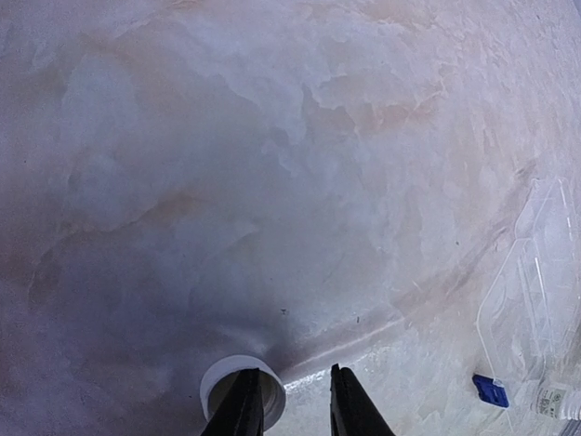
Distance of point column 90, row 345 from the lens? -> Around 81 mm.
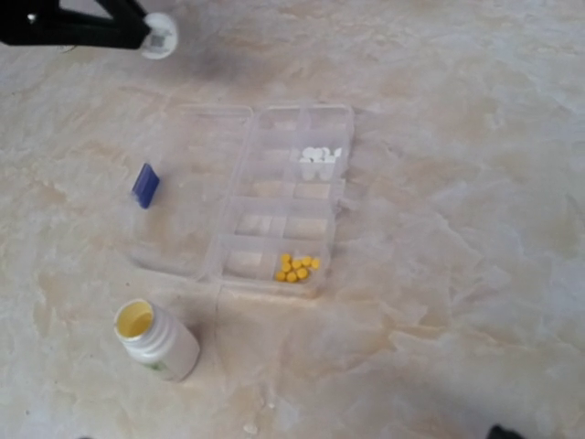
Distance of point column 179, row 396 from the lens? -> Around 233 mm.
